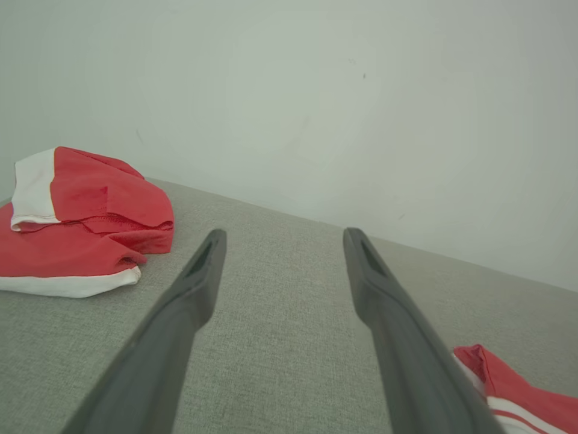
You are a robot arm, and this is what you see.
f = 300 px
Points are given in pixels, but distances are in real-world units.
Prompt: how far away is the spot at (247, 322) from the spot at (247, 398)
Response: about 64 millimetres

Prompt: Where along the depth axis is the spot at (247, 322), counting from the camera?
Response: about 244 millimetres

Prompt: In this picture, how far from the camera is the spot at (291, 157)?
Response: about 607 millimetres

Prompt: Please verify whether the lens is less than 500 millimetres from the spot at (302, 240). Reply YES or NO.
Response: YES

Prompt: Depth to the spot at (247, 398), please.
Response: about 191 millimetres

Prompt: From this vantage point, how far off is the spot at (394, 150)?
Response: about 599 millimetres

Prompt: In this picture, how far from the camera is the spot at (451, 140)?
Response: about 589 millimetres

